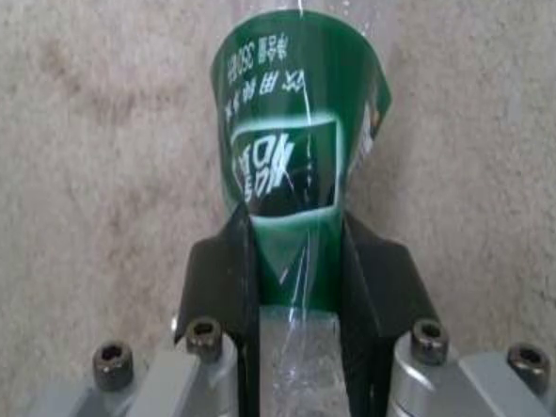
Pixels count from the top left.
depth of the green label at (x=293, y=139)
11.8cm.
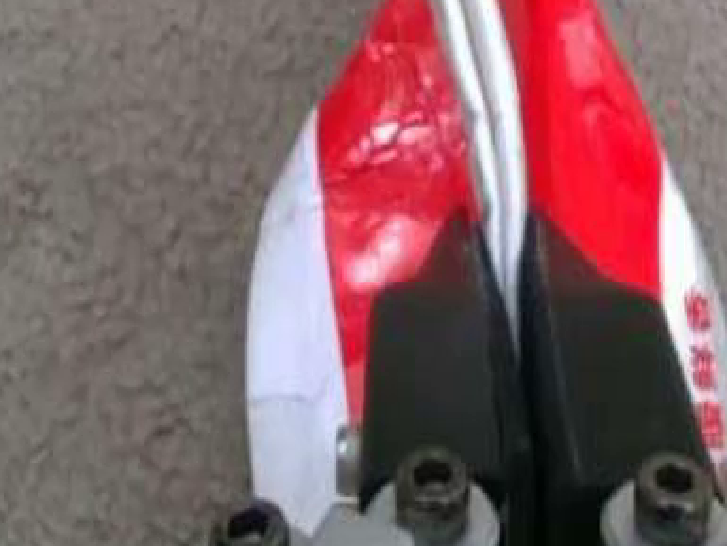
depth of the flattened red paper cup at (x=491, y=106)
12.8cm.
